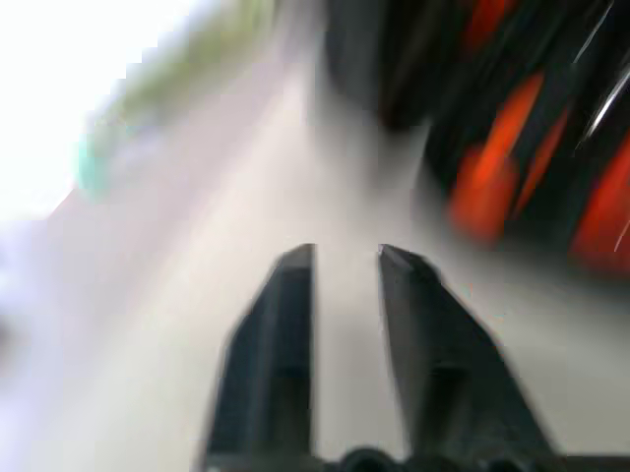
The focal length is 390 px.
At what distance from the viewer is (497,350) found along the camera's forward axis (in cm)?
6.7

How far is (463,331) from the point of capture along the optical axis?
0.225 feet

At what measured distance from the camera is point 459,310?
7.2 cm

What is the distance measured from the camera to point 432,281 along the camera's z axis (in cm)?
7.9

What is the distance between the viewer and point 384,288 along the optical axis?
0.314ft

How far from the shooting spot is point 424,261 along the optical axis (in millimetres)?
85

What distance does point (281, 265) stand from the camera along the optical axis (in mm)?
82

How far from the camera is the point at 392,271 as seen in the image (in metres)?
0.09

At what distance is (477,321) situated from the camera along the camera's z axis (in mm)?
71
